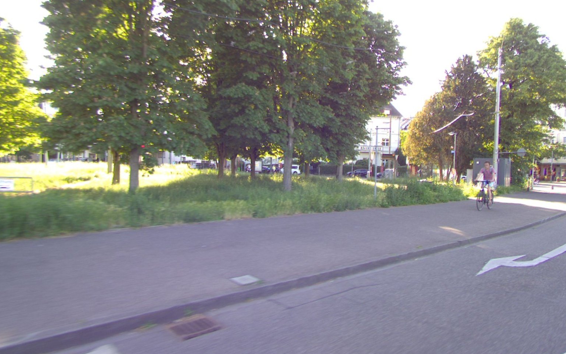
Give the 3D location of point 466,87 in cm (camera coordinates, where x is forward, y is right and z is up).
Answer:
(3256, 1629, 764)

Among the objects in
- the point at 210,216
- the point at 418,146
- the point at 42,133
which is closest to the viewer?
the point at 210,216

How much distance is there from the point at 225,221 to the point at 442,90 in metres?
30.4

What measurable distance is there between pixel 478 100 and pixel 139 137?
97.2ft

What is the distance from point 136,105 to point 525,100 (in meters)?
33.4

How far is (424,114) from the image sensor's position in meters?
38.0

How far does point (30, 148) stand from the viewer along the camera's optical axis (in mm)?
13771

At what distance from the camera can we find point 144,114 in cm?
1420

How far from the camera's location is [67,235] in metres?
6.95

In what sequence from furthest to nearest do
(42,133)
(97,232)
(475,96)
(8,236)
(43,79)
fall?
(475,96), (42,133), (43,79), (97,232), (8,236)

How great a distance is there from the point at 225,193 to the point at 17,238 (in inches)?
369

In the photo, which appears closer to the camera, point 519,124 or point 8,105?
point 8,105

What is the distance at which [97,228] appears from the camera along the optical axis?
739 centimetres

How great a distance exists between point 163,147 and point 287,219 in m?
7.05

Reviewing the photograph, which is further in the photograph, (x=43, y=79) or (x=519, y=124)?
(x=519, y=124)

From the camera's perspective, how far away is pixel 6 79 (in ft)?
69.5

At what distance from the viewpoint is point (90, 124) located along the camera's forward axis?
13.8m

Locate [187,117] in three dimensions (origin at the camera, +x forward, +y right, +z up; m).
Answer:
(15.82, -4.16, 2.48)

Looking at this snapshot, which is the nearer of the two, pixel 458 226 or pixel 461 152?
pixel 458 226

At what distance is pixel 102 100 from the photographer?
41.9 feet

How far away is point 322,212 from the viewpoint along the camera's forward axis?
11.2 metres

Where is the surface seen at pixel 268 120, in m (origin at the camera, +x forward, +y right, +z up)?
(19.13, -0.77, 2.84)

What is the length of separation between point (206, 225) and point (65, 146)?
7.82 meters
